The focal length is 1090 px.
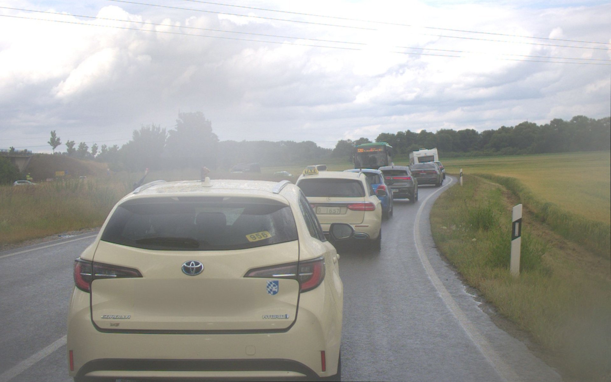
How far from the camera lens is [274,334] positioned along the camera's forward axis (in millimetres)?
6167

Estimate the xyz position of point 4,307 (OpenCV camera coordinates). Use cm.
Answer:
(-309, 124, 1125)

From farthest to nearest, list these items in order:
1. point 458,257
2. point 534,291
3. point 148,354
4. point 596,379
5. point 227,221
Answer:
1. point 458,257
2. point 534,291
3. point 596,379
4. point 227,221
5. point 148,354

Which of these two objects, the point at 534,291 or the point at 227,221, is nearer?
the point at 227,221

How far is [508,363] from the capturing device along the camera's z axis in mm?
8651

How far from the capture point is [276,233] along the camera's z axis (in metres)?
6.69

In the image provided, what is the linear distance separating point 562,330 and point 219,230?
4.32 meters

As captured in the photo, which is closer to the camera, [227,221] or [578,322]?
[227,221]

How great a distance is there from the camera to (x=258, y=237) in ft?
23.4

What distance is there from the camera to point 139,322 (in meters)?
6.22

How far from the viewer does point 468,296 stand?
13341 millimetres

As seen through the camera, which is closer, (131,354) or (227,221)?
(131,354)

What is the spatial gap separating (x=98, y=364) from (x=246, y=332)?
33.9 inches

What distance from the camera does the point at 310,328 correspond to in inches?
246

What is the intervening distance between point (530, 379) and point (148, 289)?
335cm

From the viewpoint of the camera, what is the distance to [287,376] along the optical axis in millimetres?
6174

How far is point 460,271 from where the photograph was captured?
645 inches

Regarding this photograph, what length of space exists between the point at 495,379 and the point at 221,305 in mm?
2690

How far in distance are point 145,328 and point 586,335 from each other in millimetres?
5063

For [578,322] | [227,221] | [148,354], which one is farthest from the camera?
[578,322]

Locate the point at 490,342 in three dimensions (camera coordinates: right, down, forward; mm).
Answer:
(1678, 1386, 9787)

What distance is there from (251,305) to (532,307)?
5.70 meters

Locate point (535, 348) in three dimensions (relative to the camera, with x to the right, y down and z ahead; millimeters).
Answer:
(2016, 1389, 9482)
